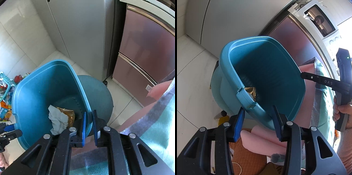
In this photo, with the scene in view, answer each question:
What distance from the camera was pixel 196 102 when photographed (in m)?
0.53

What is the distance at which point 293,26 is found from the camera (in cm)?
40.0

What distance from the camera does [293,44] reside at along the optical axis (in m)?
0.50

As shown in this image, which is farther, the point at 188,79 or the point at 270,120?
the point at 188,79

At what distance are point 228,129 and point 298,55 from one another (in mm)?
635

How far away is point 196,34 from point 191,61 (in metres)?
0.30

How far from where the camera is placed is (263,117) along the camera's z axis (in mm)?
108

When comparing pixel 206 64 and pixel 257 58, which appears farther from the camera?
pixel 206 64

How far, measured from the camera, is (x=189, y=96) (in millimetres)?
503

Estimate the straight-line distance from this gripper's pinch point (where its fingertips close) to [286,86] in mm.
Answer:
147

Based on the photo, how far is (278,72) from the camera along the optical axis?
0.833ft

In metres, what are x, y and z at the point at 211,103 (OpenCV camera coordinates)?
(-0.466, 0.139, 0.615)

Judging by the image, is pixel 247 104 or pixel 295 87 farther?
pixel 295 87

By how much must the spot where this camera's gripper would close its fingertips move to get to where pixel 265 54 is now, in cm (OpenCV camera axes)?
(1.6, -13.0, 10.4)

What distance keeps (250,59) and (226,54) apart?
14.5 cm

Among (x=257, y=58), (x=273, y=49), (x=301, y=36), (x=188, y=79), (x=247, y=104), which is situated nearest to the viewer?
(x=247, y=104)

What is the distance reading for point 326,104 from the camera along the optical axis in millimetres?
148

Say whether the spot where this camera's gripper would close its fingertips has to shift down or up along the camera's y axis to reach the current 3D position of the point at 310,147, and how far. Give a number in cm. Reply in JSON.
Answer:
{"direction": "down", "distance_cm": 1.7}

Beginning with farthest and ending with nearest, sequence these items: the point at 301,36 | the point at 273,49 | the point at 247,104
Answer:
1. the point at 301,36
2. the point at 273,49
3. the point at 247,104

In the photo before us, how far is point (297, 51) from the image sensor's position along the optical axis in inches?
21.03

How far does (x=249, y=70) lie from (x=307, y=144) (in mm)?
266

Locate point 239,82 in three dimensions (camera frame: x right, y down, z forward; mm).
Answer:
(-32, -7, 101)

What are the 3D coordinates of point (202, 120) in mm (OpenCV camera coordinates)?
(-520, 288, 510)

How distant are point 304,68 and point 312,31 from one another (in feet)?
0.97

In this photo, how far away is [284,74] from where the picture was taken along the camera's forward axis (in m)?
0.25

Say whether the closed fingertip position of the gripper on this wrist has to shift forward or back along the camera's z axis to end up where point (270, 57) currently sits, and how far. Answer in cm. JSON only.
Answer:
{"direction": "forward", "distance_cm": 10.6}

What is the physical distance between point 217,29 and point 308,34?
2.151 feet
